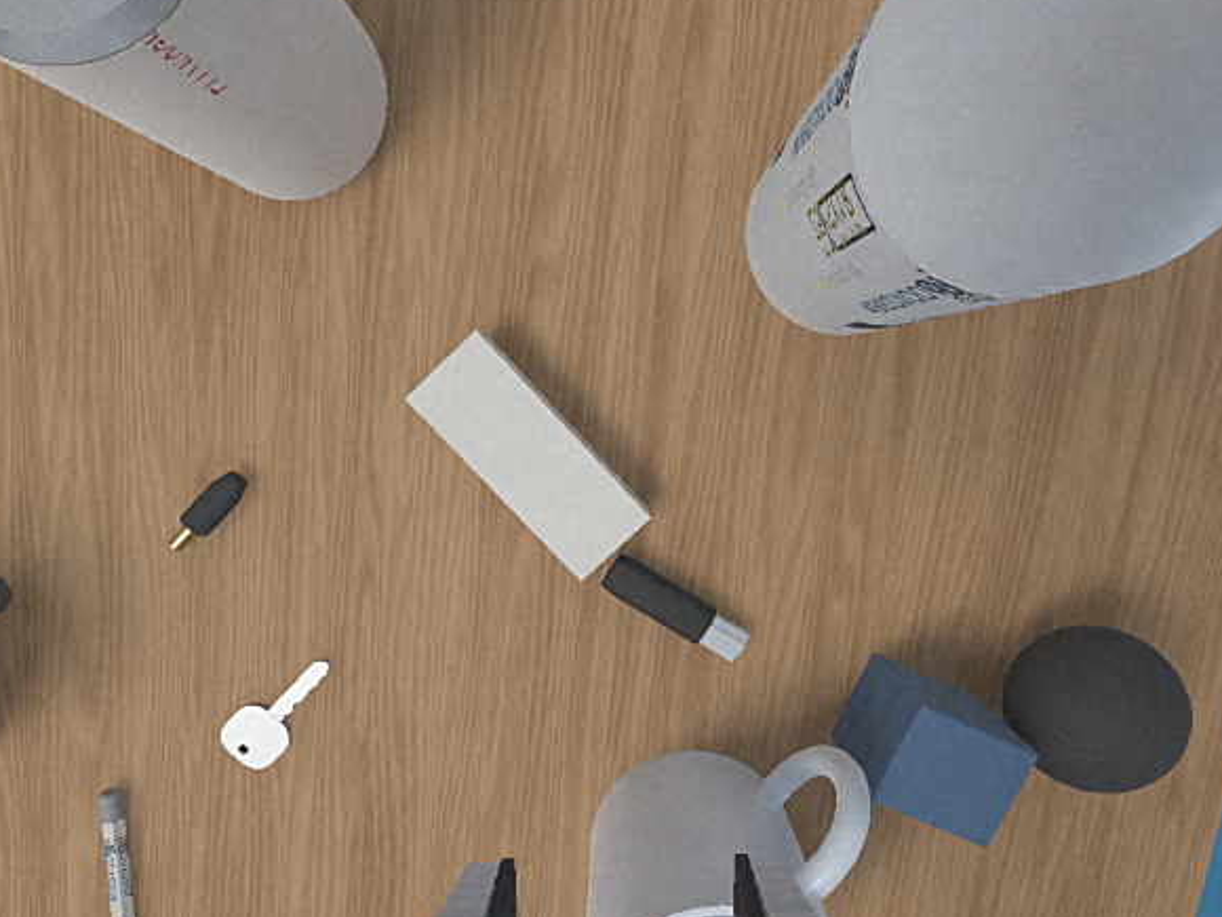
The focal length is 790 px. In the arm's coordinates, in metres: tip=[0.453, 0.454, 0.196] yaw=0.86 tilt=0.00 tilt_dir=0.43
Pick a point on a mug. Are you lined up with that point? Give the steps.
Mug: at (683, 873)
Where the gripper would land: (620, 566)
Gap right in the image ~ 0.018 m
Gap up in the image ~ -0.077 m
Image right, in the arm's axes = (cos(yaw), sin(yaw)) = (cos(0.86), sin(0.86)) = (0.652, 0.758)
Image up, in the arm's axes = (-sin(yaw), cos(yaw)) = (-0.758, 0.652)
Move = gap right * image right + gap up * image up = 0.018 * (0.652, 0.758) + (-0.077) * (-0.758, 0.652) = (0.070, -0.037) m
New position = tip + move = (0.453, 0.454) + (0.070, -0.037) = (0.523, 0.417) m
Length of the move = sqrt(0.070**2 + (-0.037)**2) = 0.079 m
Lined up (within 0.02 m)? 0.079 >= 0.02, so no
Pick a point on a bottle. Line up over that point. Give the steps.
Bottle: at (1048, 125)
Where the gripper would land: (620, 566)
Gap right in the image ~ 0.061 m
Gap up in the image ~ 0.099 m
Image right, in the arm's axes = (cos(yaw), sin(yaw)) = (cos(0.86), sin(0.86)) = (0.652, 0.758)
Image up, in the arm's axes = (-sin(yaw), cos(yaw)) = (-0.758, 0.652)
Move = gap right * image right + gap up * image up = 0.061 * (0.652, 0.758) + 0.099 * (-0.758, 0.652) = (-0.035, 0.111) m
New position = tip + move = (0.453, 0.454) + (-0.035, 0.111) = (0.418, 0.565) m
Length of the move = sqrt((-0.035)**2 + 0.111**2) = 0.116 m
Lined up to begin with (within 0.02 m)? 0.116 >= 0.02, so no
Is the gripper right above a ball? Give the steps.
Ball: at (1098, 709)
Where the gripper would land: (620, 566)
Gap right in the image ~ 0.150 m
Gap up in the image ~ -0.039 m
Image right, in the arm's axes = (cos(yaw), sin(yaw)) = (cos(0.86), sin(0.86)) = (0.652, 0.758)
Image up, in the arm's axes = (-sin(yaw), cos(yaw)) = (-0.758, 0.652)
Move = gap right * image right + gap up * image up = 0.150 * (0.652, 0.758) + (-0.039) * (-0.758, 0.652) = (0.127, 0.088) m
New position = tip + move = (0.453, 0.454) + (0.127, 0.088) = (0.580, 0.542) m
Length of the move = sqrt(0.127**2 + 0.088**2) = 0.155 m
Lined up (within 0.02 m)? 0.155 >= 0.02, so no
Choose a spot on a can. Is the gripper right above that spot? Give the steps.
Can: at (180, 51)
Where the gripper would land: (620, 566)
Gap right in the image ~ -0.088 m
Gap up in the image ~ 0.131 m
Image right, in the arm's axes = (cos(yaw), sin(yaw)) = (cos(0.86), sin(0.86)) = (0.652, 0.758)
Image up, in the arm's axes = (-sin(yaw), cos(yaw)) = (-0.758, 0.652)
Move = gap right * image right + gap up * image up = -0.088 * (0.652, 0.758) + 0.131 * (-0.758, 0.652) = (-0.157, 0.019) m
New position = tip + move = (0.453, 0.454) + (-0.157, 0.019) = (0.296, 0.473) m
Length of the move = sqrt((-0.157)**2 + 0.019**2) = 0.158 m
Lined up (within 0.02 m)? 0.158 >= 0.02, so no
